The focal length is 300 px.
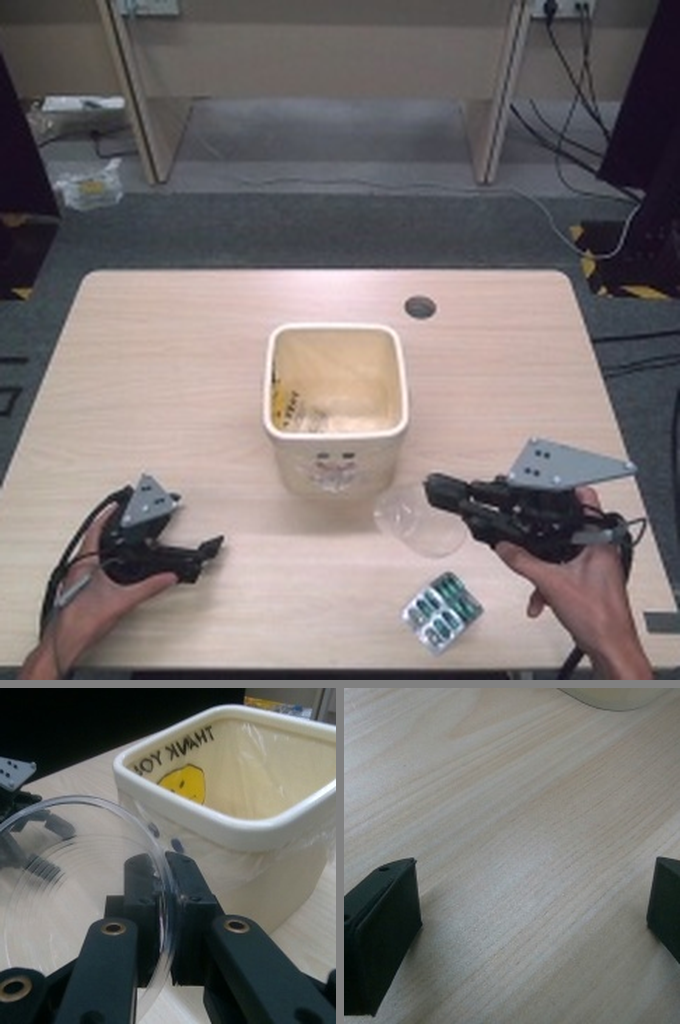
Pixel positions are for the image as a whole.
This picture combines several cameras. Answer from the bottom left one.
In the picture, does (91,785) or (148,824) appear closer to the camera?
(148,824)

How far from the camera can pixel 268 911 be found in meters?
0.25

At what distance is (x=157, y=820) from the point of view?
9.10 inches

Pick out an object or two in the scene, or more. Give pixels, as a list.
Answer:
- cup (55, 898)
- clear bag (279, 765)

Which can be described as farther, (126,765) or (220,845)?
(126,765)

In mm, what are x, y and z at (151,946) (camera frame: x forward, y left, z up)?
(81, 4, -24)

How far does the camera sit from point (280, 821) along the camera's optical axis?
17.8 centimetres

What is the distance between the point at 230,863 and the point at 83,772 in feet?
1.50

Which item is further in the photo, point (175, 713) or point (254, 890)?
point (175, 713)

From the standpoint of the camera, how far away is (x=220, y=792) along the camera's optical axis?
36.4 centimetres

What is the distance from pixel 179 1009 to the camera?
0.24 metres

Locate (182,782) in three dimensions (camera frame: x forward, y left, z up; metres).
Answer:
(0.330, -0.015, 0.078)

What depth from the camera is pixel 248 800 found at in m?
0.36

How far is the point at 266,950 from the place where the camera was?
67mm

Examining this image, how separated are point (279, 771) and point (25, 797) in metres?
0.29

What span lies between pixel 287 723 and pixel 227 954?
0.27 m

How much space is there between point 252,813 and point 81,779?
33.2cm

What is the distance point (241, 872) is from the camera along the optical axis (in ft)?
0.64
